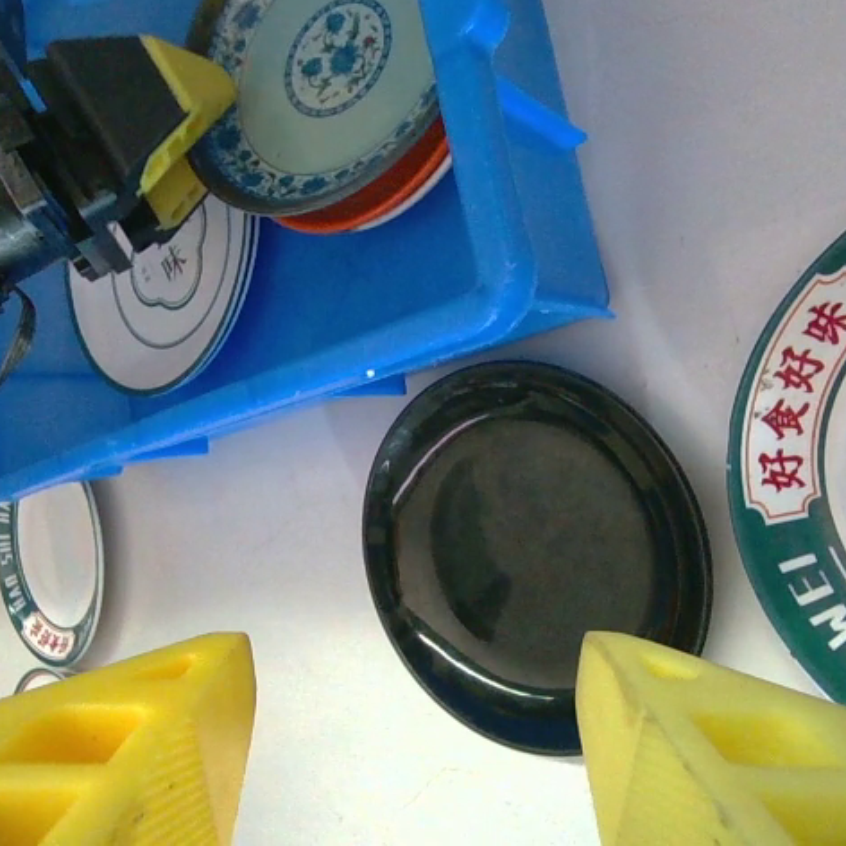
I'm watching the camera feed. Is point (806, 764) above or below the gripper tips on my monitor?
Point (806, 764) appears below the gripper tips in the image.

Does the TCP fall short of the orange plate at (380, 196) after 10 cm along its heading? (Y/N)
Y.

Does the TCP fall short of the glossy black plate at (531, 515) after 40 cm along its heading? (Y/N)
N.

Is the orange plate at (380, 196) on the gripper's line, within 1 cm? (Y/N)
N.

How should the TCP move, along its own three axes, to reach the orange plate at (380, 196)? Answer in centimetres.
The hand-frame displacement from the fingertips to the orange plate at (380, 196) is 1.4 cm left, 2.4 cm up and 22.2 cm forward.

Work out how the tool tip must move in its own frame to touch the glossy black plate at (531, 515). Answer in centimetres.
The gripper should go 4.6 cm right, 8.7 cm down and 16.2 cm forward.

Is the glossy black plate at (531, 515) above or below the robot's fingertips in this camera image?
The glossy black plate at (531, 515) appears above the robot's fingertips in the camera image.

